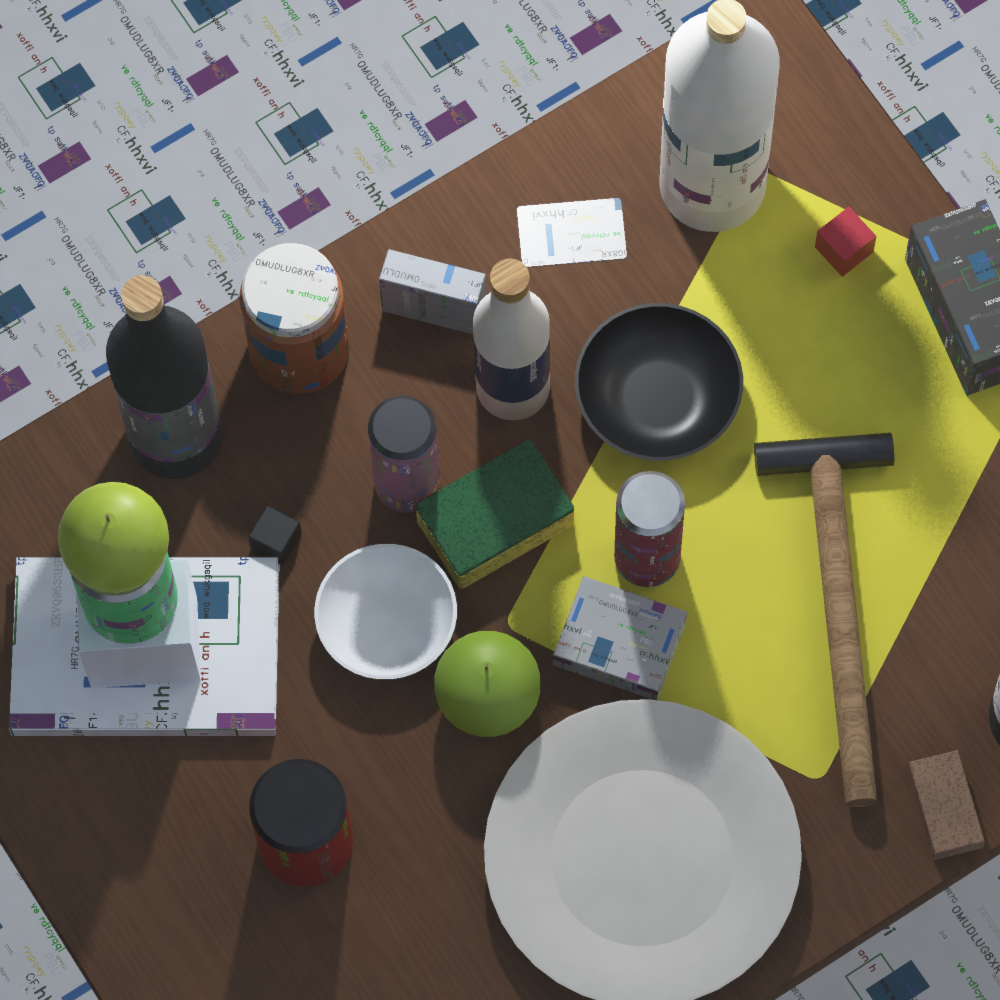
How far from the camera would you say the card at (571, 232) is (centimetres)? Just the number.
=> 351
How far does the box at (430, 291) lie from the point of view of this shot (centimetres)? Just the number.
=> 342
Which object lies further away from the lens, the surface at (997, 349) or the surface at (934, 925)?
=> surface at (934, 925)
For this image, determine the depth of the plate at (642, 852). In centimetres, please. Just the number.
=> 333
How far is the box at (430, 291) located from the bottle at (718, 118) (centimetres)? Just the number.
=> 29
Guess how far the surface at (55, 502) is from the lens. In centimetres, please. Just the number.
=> 344
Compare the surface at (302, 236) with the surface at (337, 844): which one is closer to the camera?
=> surface at (337, 844)
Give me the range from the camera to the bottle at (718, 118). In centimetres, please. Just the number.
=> 330
